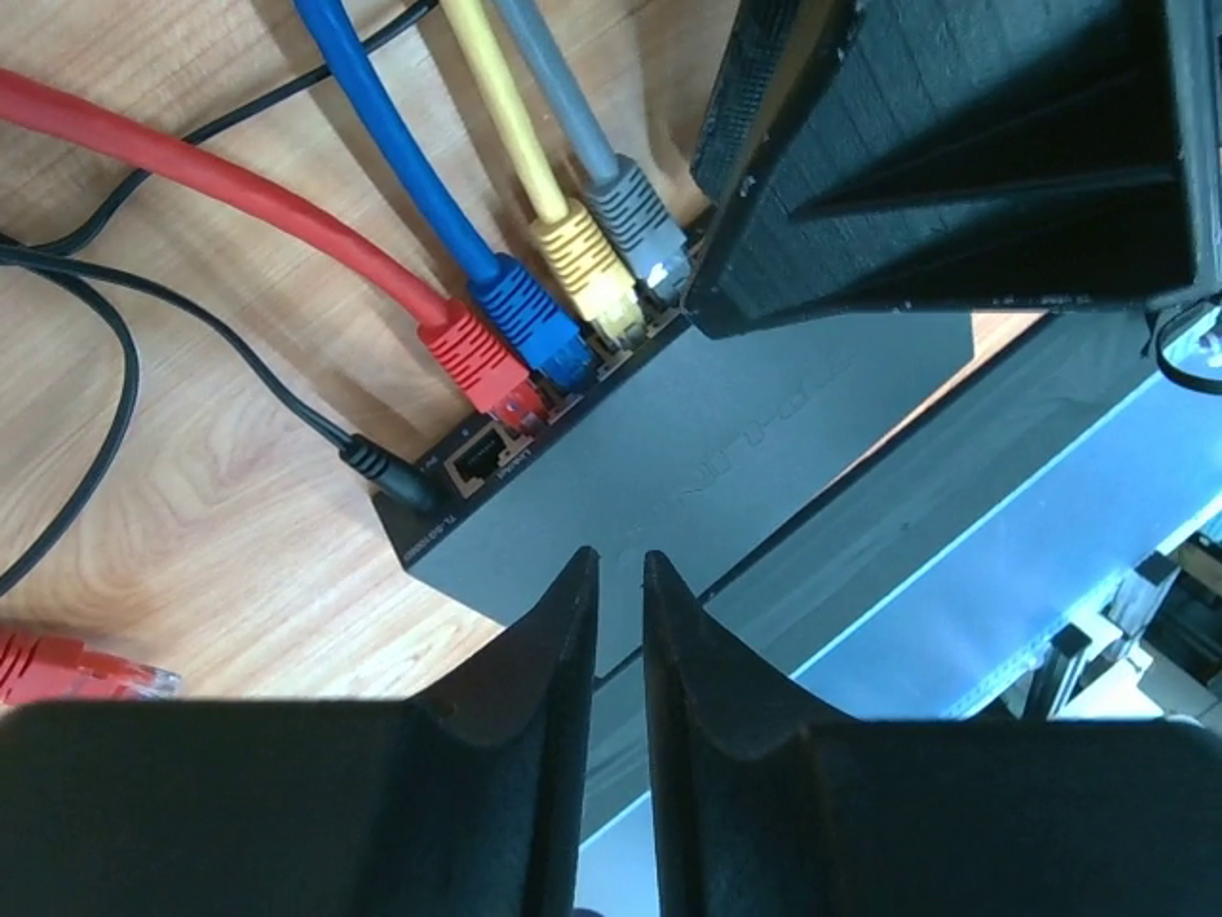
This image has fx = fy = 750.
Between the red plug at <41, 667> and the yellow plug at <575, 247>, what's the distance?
5.3 inches
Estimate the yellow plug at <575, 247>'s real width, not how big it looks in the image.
0.5 inches
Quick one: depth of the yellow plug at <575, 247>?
5.7 inches
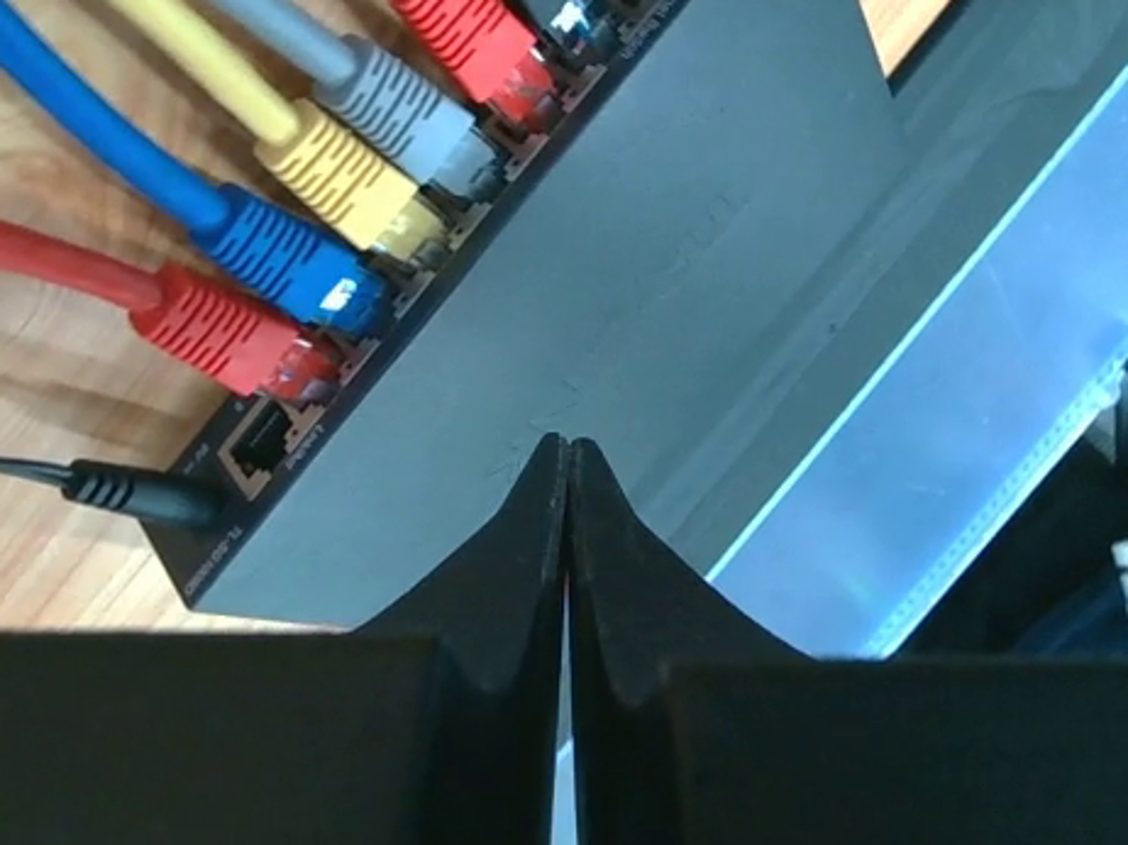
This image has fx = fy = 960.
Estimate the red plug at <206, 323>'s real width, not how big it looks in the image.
0.5 inches
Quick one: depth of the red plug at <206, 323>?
5.5 inches
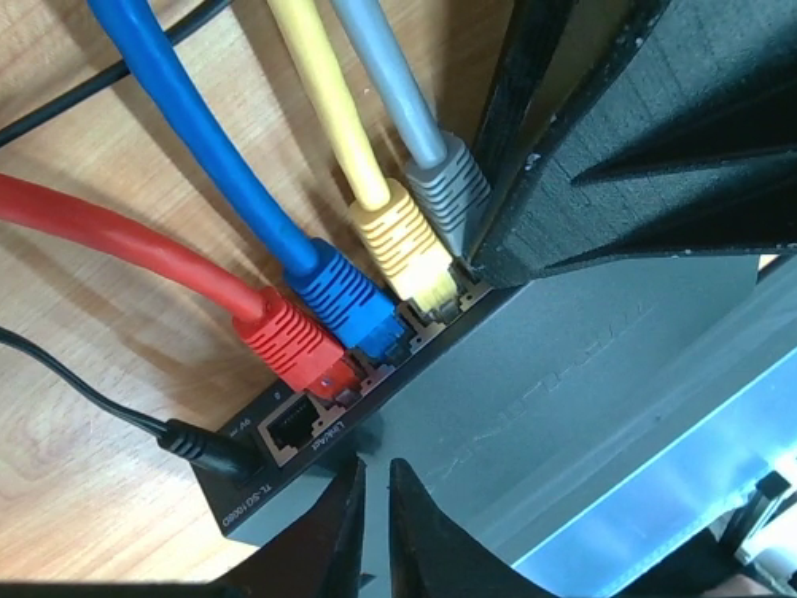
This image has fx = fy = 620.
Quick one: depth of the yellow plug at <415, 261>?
4.8 inches
